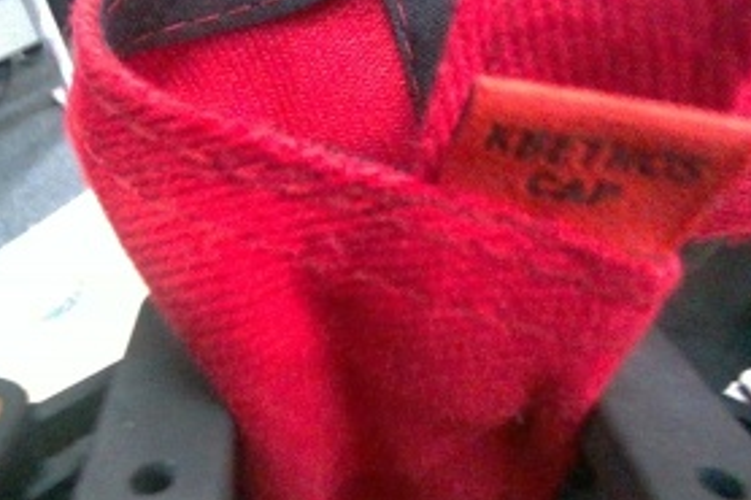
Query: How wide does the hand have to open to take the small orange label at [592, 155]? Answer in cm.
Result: Approximately 1.3 centimeters.
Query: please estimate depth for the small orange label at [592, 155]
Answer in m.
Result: I'd estimate 0.050 meters.
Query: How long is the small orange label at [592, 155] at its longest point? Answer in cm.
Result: 2.2 centimeters end to end.
